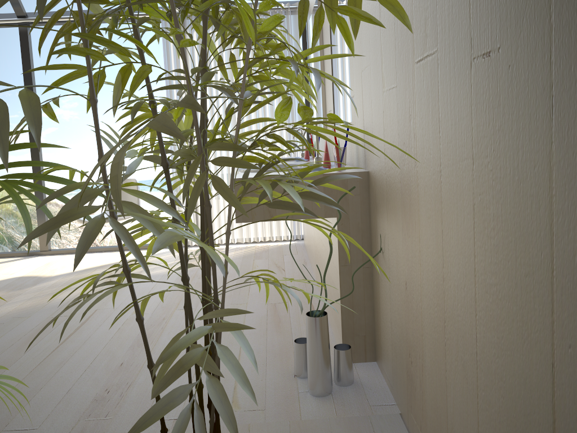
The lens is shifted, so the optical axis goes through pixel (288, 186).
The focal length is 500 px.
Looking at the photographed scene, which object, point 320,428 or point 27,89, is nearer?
point 27,89

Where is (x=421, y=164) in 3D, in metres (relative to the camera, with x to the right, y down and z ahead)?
(0.34, -0.05, 1.26)

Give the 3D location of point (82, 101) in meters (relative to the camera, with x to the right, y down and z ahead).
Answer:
(-5.73, -2.36, 13.88)

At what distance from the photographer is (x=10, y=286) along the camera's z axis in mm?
3498

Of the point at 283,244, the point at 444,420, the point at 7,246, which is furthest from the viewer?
the point at 7,246

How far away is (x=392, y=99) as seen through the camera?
1521 mm

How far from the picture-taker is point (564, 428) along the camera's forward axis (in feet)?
2.23

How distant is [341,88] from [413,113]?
1.34m

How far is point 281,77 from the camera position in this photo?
4.39 metres

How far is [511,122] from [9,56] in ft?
48.3

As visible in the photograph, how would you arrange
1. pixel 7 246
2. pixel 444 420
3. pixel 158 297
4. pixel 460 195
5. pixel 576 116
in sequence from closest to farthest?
pixel 576 116 < pixel 460 195 < pixel 444 420 < pixel 158 297 < pixel 7 246

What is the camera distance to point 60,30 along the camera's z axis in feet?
3.16

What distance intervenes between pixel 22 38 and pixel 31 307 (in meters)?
2.57

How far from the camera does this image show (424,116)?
1215 mm

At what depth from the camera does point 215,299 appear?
0.84m

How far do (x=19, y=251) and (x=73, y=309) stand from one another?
2.07 m

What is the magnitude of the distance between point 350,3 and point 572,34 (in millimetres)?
357

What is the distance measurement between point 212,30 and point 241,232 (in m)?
1.78

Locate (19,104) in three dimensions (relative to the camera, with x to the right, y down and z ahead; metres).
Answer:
(-7.09, -2.16, 13.14)

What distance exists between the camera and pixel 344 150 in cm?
206

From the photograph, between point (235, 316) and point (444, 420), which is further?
point (235, 316)

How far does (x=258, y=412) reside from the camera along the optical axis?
5.53 feet
